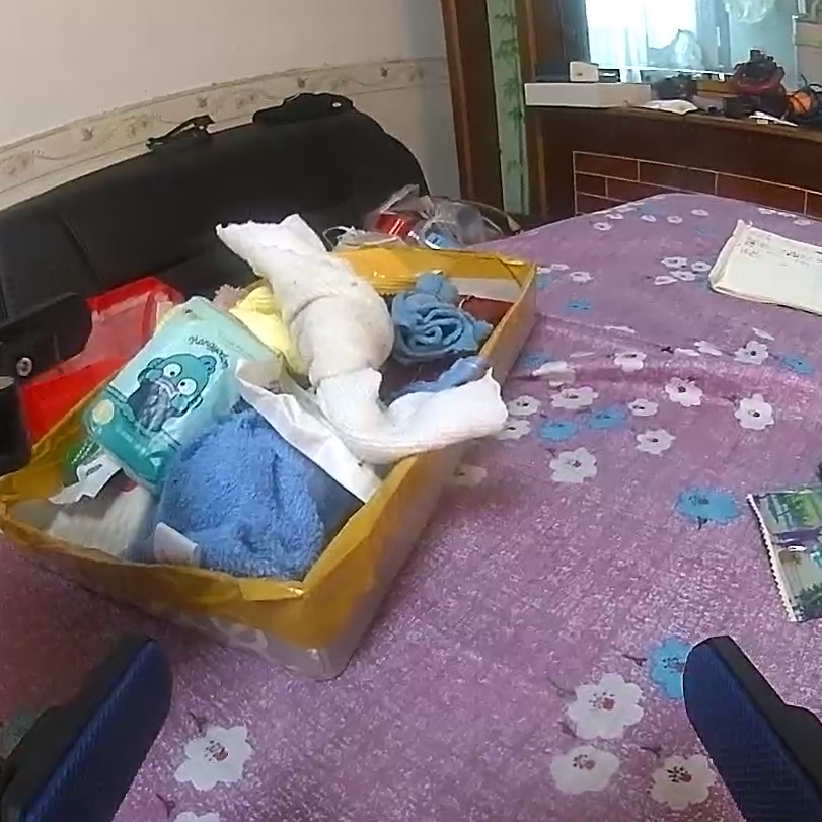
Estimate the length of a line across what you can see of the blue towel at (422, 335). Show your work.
Actual size ≈ 4.0 cm
Edge pixels: (396, 359), (456, 305)
Size in the image = √((456 - 396)² + (359 - 305)²) = 81 px
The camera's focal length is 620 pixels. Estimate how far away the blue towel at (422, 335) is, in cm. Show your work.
Distance = focal length · actual size / size in the image = 620 · 4.0 / 81 = 30.6 cm
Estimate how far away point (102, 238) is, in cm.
102.1
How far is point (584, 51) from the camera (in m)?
1.37
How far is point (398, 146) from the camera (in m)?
1.46
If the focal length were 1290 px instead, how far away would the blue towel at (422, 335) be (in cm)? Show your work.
Distance = focal length · actual size / size in the image = 1290 · 4.0 / 81 = 63.7 cm
